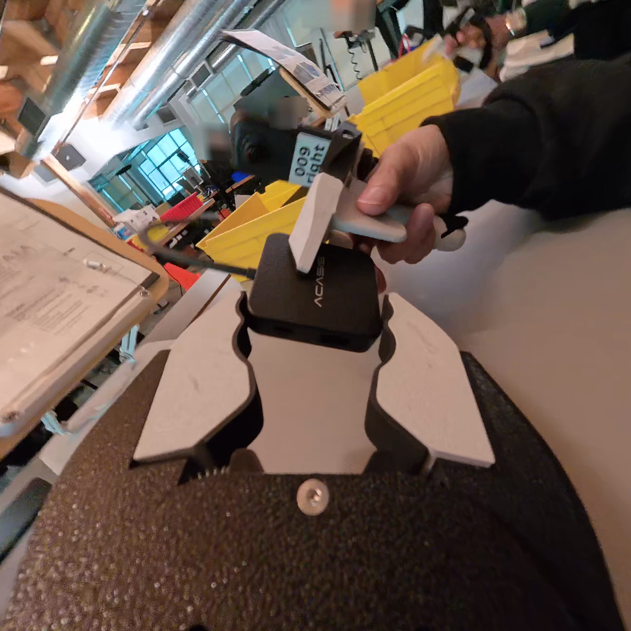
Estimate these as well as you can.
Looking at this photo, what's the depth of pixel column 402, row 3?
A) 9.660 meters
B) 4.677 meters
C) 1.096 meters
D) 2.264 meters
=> D
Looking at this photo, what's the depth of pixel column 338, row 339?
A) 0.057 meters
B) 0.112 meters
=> B
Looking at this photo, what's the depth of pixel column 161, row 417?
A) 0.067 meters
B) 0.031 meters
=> A
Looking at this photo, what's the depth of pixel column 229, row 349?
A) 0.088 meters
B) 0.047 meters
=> A
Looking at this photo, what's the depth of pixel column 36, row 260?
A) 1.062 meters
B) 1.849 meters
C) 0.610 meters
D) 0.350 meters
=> D
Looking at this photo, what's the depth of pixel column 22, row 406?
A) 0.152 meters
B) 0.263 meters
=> B
